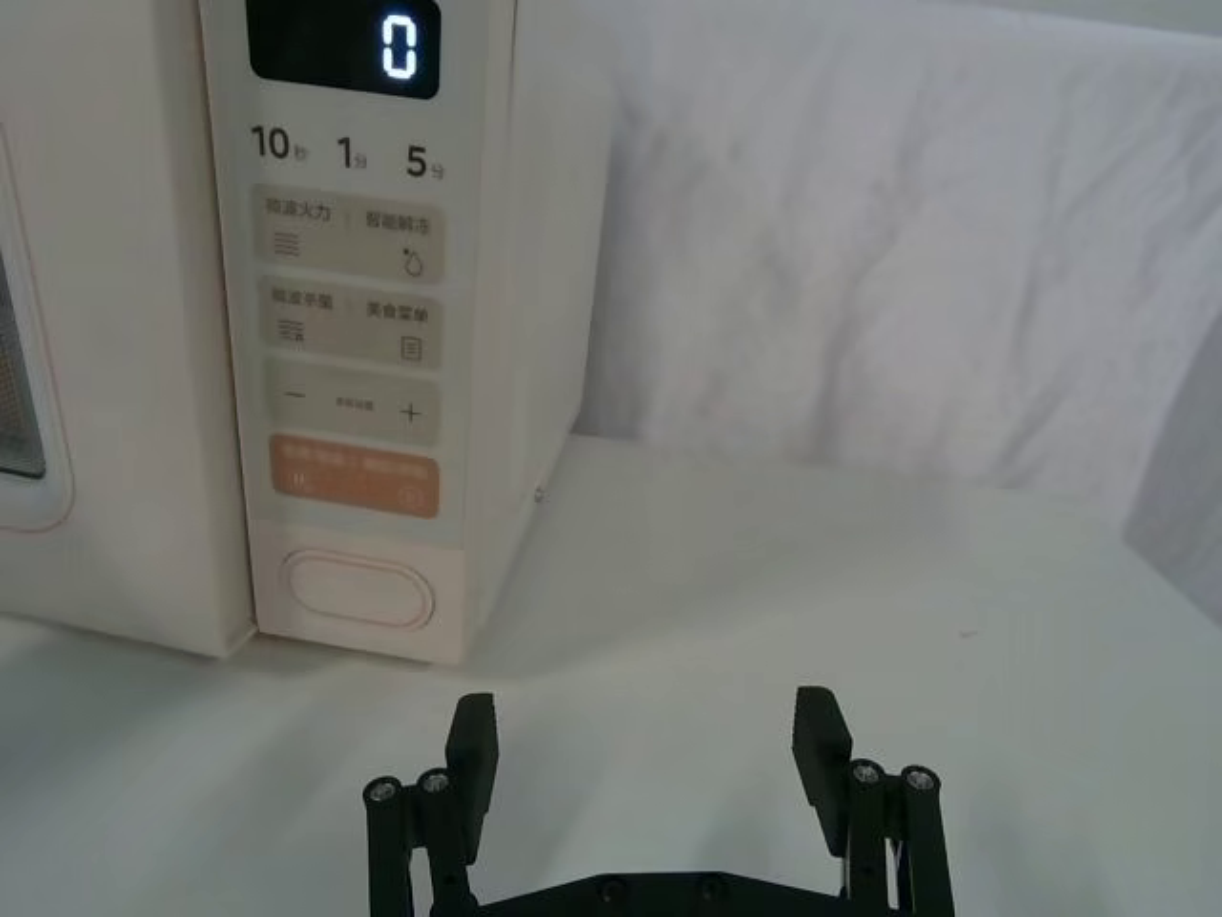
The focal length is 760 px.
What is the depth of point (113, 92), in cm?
20.9
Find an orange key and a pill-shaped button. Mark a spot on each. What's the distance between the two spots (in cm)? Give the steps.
Orange key: pixel (358, 480), depth ≈ 25.1 cm
Pill-shaped button: pixel (359, 591), depth ≈ 27.0 cm
Offset across the image ≈ 4.1 cm
Depth offset = 27.0 − 25.1 = 1.9 cm
Distance = √(offset across the image² + depth offset²) = √(4.1² + 1.9²) = 4.5 cm
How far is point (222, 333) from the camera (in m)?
0.236
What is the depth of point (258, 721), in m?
0.262
